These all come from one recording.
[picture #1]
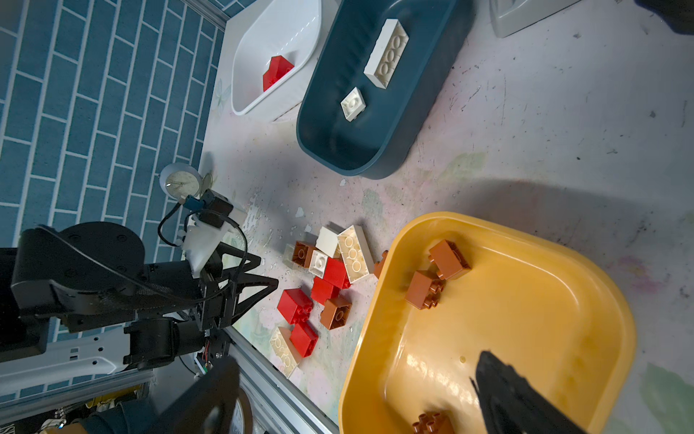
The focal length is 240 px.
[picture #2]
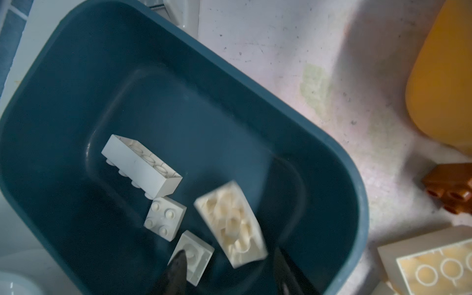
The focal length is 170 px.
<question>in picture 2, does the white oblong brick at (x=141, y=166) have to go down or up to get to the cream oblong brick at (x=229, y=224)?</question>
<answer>Down</answer>
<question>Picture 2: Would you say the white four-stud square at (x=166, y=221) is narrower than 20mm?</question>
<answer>Nope</answer>
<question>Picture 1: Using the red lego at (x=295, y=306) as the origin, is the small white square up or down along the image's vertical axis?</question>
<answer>Up</answer>
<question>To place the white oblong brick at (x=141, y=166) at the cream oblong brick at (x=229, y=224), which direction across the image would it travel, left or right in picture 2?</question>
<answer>Right</answer>
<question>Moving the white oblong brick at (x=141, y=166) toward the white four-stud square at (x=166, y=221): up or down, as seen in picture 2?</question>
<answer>Down</answer>
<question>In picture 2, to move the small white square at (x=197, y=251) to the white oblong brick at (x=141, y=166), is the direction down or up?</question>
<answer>Up</answer>
